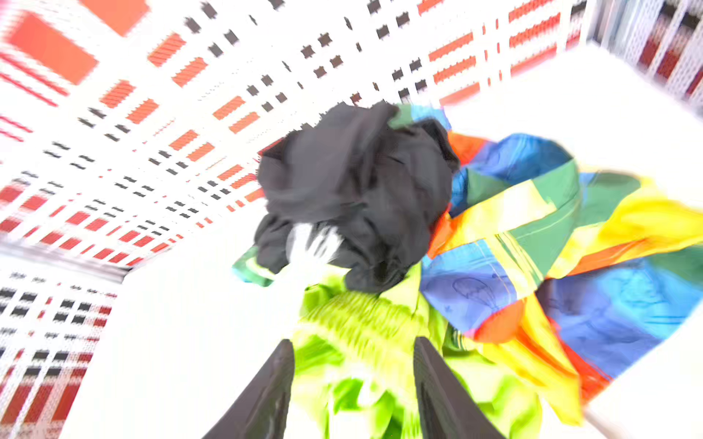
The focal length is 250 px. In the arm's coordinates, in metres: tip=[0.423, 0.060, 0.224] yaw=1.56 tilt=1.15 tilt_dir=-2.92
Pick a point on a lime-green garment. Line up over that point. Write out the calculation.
Lime-green garment: pixel (357, 333)
Going straight down, the gripper lands at: (447, 383)
Gap right in the image ~ -0.029 m
Gap up in the image ~ 0.021 m
Image right, in the arm's axes = (cos(yaw), sin(yaw)) = (cos(1.56), sin(1.56)) = (0.011, 1.000)
Image up, in the arm's axes = (-sin(yaw), cos(yaw)) = (-1.000, 0.011)
Move = gap right * image right + gap up * image up = -0.029 * (0.011, 1.000) + 0.021 * (-1.000, 0.011) = (-0.021, -0.029) m
New position = tip + move = (0.423, 0.060) + (-0.021, -0.029) = (0.402, 0.031) m
Distance to move = sqrt((-0.021)**2 + (-0.029)**2) = 0.036 m
Lined up to begin with (within 0.02 m)? 0.036 >= 0.02, so no
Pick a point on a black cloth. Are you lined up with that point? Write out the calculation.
Black cloth: pixel (355, 174)
Going straight down, the gripper lands at: (447, 383)
Gap right in the image ~ -0.002 m
Gap up in the image ~ 0.097 m
Image right, in the arm's axes = (cos(yaw), sin(yaw)) = (cos(1.56), sin(1.56)) = (0.011, 1.000)
Image up, in the arm's axes = (-sin(yaw), cos(yaw)) = (-1.000, 0.011)
Move = gap right * image right + gap up * image up = -0.002 * (0.011, 1.000) + 0.097 * (-1.000, 0.011) = (-0.097, -0.001) m
New position = tip + move = (0.423, 0.060) + (-0.097, -0.001) = (0.326, 0.059) m
Distance to move = sqrt((-0.097)**2 + (-0.001)**2) = 0.097 m
Lined up (within 0.02 m)? 0.097 >= 0.02, so no
